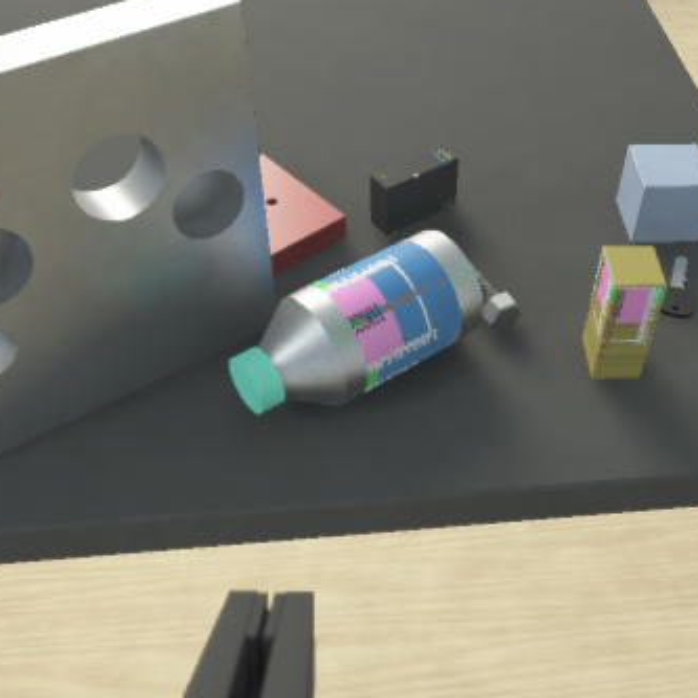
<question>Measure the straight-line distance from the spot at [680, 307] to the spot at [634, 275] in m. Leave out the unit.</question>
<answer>0.09</answer>
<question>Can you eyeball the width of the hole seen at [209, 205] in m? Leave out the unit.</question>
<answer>0.04</answer>
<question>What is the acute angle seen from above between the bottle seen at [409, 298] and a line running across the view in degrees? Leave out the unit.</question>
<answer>35</answer>
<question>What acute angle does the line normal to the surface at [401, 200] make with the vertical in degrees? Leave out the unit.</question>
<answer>90</answer>
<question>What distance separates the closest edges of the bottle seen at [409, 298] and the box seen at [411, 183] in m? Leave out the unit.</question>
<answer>0.05</answer>
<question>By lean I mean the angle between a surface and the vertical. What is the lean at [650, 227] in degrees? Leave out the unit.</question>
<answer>0</answer>
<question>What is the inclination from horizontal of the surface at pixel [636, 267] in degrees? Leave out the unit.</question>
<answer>0</answer>
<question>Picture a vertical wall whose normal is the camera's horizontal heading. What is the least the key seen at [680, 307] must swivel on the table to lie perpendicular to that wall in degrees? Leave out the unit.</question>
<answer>21</answer>
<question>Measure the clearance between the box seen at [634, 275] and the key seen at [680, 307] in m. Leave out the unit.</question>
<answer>0.03</answer>
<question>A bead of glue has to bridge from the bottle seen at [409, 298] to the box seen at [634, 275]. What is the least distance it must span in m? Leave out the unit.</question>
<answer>0.06</answer>
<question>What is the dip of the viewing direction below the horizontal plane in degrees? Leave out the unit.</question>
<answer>46</answer>
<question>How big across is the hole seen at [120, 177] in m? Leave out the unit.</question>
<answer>0.04</answer>
